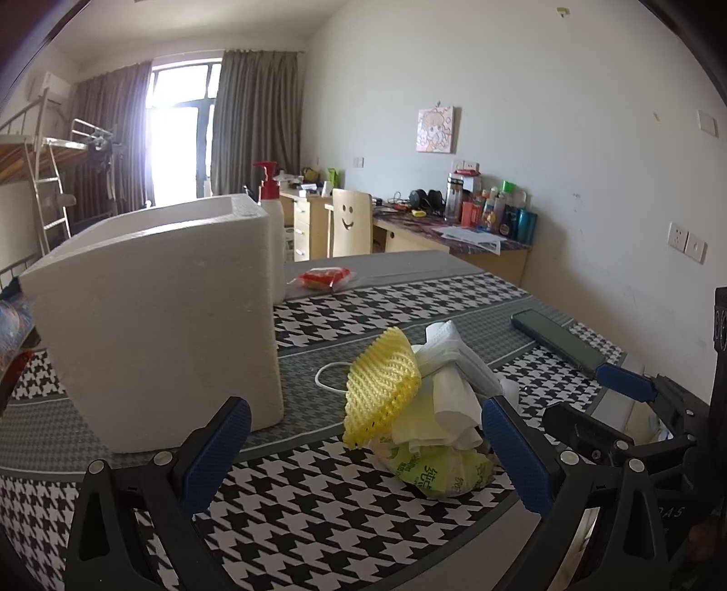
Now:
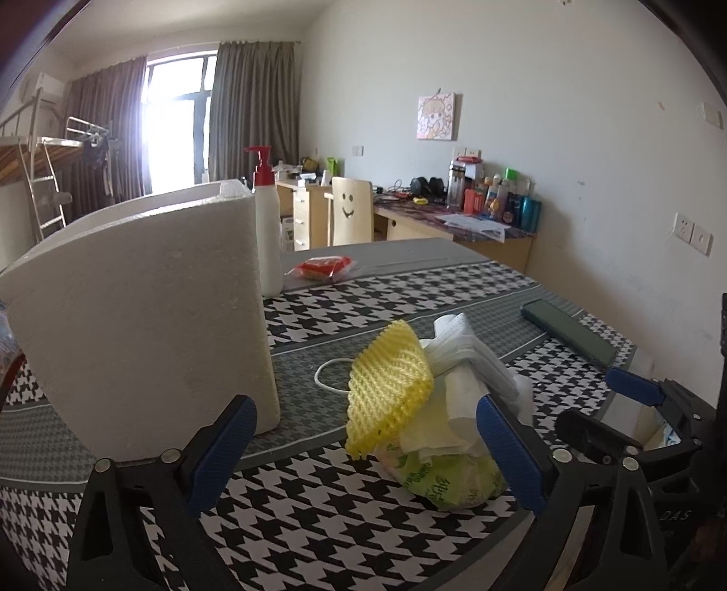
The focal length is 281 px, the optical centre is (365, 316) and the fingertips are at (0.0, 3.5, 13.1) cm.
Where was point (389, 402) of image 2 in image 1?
[382, 397]
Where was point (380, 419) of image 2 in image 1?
[374, 411]
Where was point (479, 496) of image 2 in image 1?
[464, 485]
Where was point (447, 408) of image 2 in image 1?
[434, 404]
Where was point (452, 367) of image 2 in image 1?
[439, 368]
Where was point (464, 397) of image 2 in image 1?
[449, 394]
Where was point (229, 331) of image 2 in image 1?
[243, 332]
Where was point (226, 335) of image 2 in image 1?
[240, 336]
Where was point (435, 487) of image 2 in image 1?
[423, 476]
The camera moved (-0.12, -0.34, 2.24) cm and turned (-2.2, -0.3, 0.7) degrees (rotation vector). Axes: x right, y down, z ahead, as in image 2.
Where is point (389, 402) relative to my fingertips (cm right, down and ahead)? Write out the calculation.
Same point in image 1: (382, 397)
Lens distortion: small
Corrected for the turn = (382, 397) rotated by (2.2, 0.3, -0.7) degrees = (384, 385)
Parallax in y = 385 - 402 = -17 px
Pixels from centre = 385 - 316 = 69 px
Depth = (focal length × move down - pixels from centre × move ahead) / parallax = (281 × (-0.34) - 69 × 2.24) / (-17) = (-95.54 - 154.56) / (-17) = -250.1 / (-17) = 14.7 cm
Right of the camera ≈ 1.3 cm
Down from the camera ≈ 4.7 cm
From the fingertips = (right, down, depth) - fingertips = (1.3, 4.7, 14.7) - (0.0, 3.5, 13.1) = (1.3, 1.2, 1.6) cm
Would closing now pinch that exact spot? maybe
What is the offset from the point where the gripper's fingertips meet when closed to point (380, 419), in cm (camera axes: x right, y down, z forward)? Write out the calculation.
Same point in image 1: (374, 411)
Lens distortion: small
Corrected for the turn = (374, 411) rotated by (2.2, 0.3, -0.7) degrees = (376, 399)
Parallax in y = 399 - 419 = -20 px
Pixels from centre = 399 - 316 = 83 px
Depth = (focal length × move down - pixels from centre × move ahead) / parallax = (281 × (-0.34) - 83 × 2.24) / (-20) = (-95.54 - 185.92) / (-20) = -281.46 / (-20) = 14.1 cm
Right of the camera ≈ 0.8 cm
Down from the camera ≈ 5.4 cm
From the fingertips = (right, down, depth) - fingertips = (0.8, 5.4, 14.1) - (0.0, 3.5, 13.1) = (0.8, 1.9, 1.0) cm
Would closing now pinch that exact spot? no
